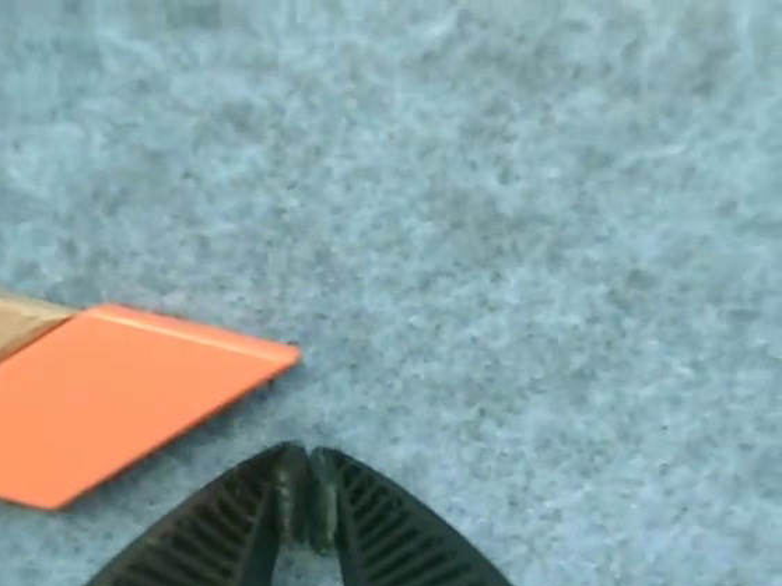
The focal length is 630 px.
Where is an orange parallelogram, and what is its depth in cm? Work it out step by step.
Pixel: (84, 390)
Endpoints: (66, 503), (112, 305)
Size in pixels = sqrt((112 - 66)^2 + (503 - 305)^2) = 203 px
Real size ≈ 3.4 cm
Depth = focal length * real size / size in pixels = 630 * 3.4 / 203 = 10.6 cm
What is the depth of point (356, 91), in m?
0.104
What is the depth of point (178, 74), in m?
0.103
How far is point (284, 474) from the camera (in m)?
0.108
